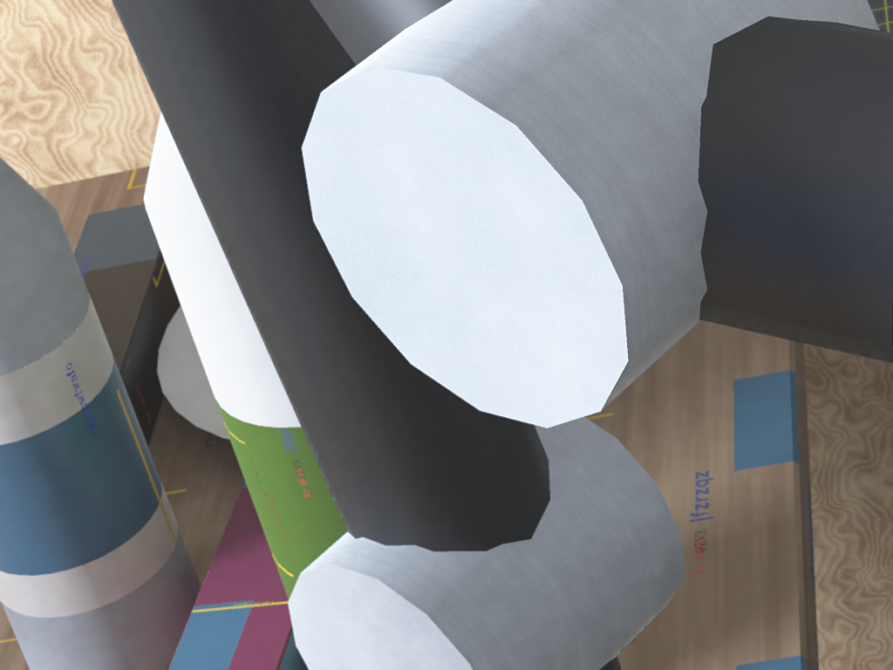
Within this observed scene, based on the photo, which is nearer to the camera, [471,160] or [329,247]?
[471,160]

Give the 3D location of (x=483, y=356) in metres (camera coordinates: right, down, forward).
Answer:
(0.007, 0.004, 0.598)

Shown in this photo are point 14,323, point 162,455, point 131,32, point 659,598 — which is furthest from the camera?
point 162,455

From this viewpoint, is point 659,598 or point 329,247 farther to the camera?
point 659,598

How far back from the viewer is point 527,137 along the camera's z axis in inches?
21.66

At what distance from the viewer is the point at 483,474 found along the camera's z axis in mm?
858

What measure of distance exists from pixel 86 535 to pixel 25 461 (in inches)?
1.63

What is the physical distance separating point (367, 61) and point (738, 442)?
0.65 meters

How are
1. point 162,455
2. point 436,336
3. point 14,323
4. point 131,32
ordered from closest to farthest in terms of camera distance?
point 436,336 → point 131,32 → point 14,323 → point 162,455

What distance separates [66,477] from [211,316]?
159 mm

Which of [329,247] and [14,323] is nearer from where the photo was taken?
[329,247]

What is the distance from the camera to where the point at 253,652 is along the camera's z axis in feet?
3.64

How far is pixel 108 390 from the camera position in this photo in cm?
113.9

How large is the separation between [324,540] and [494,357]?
0.45 metres

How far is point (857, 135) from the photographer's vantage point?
561 millimetres

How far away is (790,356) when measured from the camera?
125.5cm

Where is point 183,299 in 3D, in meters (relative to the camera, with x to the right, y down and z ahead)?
(-0.089, -0.012, 1.010)

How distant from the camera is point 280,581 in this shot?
114.5cm

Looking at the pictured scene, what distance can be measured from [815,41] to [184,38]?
0.26m

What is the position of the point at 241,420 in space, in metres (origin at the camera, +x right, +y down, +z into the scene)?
(-0.070, 0.029, 1.023)

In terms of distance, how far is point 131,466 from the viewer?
1152mm

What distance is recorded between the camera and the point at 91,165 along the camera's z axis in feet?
5.74

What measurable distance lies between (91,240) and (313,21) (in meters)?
0.64
